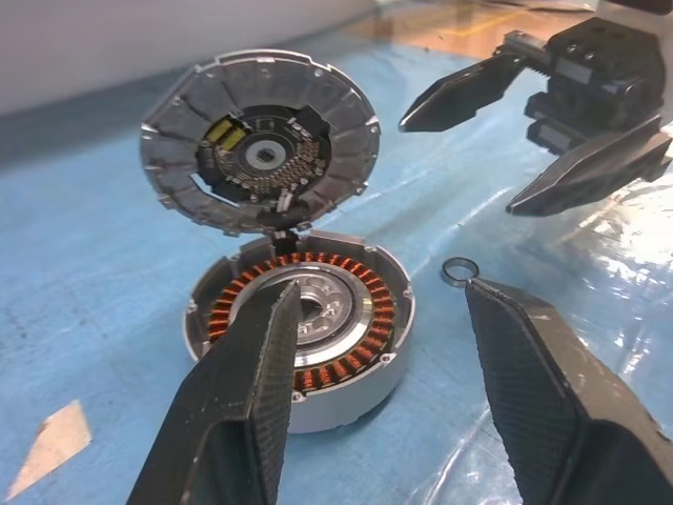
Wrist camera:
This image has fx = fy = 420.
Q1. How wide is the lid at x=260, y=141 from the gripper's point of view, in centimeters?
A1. A grasp on the lid at x=260, y=141 requires a jaw opening of about 8.7 centimeters.

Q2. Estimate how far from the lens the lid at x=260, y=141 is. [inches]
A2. From the viewpoint of this photo, the lid at x=260, y=141 is 6.2 inches away.

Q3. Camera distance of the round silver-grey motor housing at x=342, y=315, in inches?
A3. The distance from the camera to the round silver-grey motor housing at x=342, y=315 is 6.4 inches.

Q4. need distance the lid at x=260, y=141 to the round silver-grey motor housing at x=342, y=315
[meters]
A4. distance from the lid at x=260, y=141 to the round silver-grey motor housing at x=342, y=315 is roughly 0.074 meters

